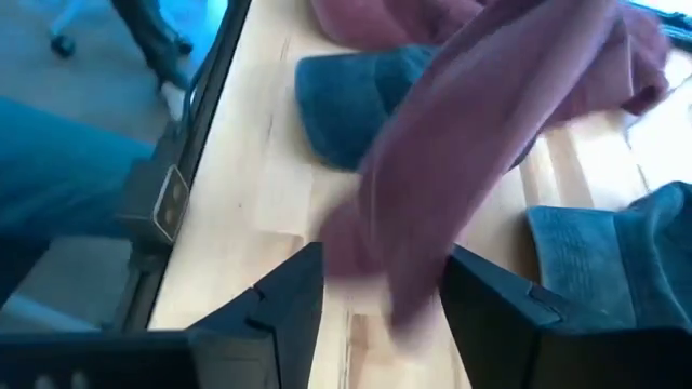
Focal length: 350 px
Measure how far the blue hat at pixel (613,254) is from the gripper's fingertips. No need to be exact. 28 cm
